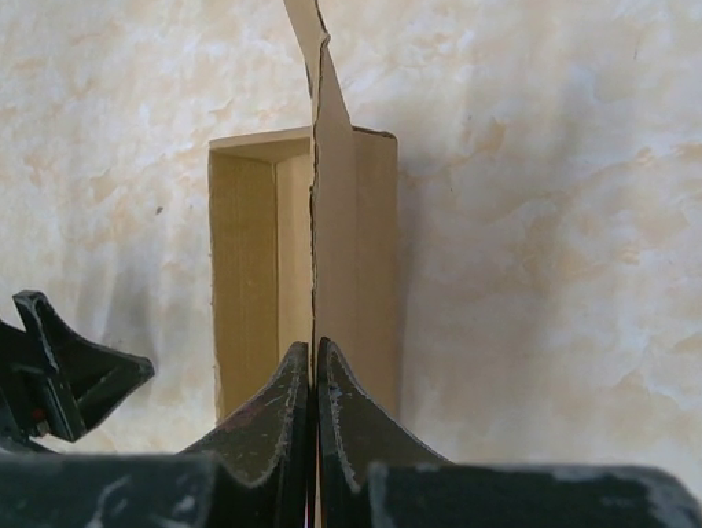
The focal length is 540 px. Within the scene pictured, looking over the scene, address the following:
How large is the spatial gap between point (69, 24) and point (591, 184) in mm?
532

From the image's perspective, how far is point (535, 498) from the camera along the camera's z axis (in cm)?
3.2

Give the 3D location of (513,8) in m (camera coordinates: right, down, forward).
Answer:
(0.093, -0.146, 0.315)

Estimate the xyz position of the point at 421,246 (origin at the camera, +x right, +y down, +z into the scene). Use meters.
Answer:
(0.041, -0.010, 0.322)

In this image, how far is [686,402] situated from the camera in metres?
0.248

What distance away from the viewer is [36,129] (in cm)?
55.0

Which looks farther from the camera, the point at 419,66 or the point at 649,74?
the point at 419,66

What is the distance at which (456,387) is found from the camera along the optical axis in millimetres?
300

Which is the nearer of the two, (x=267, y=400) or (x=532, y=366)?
(x=267, y=400)

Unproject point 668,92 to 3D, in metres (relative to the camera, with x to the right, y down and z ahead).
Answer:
(0.156, -0.084, 0.270)

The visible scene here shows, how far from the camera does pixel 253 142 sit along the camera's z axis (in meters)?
0.284

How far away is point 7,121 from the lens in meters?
0.581

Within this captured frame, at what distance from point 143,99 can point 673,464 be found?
1.514ft

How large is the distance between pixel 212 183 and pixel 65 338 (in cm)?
14.4

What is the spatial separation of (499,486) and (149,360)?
41.1cm

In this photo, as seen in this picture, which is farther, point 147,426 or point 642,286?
point 147,426

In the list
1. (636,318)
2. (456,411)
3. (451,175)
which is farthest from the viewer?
(451,175)

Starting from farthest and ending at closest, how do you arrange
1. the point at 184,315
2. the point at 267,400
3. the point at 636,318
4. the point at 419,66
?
the point at 184,315, the point at 419,66, the point at 636,318, the point at 267,400

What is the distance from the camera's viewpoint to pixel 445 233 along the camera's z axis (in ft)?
1.035

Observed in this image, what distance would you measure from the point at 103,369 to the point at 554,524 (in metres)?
0.386

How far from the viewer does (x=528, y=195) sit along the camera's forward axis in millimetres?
296

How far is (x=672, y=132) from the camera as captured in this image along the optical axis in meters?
0.267

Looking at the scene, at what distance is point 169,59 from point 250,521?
484 mm
